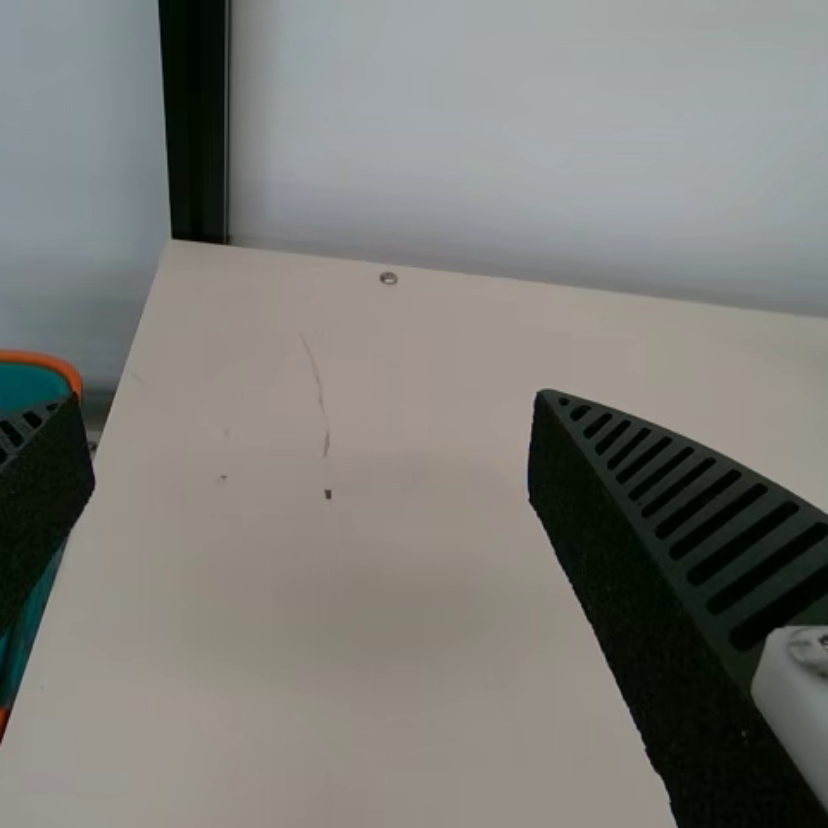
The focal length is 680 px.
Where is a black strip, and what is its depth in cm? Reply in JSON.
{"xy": [207, 85], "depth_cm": 43.5}
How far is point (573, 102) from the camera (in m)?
0.485
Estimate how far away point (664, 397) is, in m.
0.468
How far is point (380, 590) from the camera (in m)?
0.338
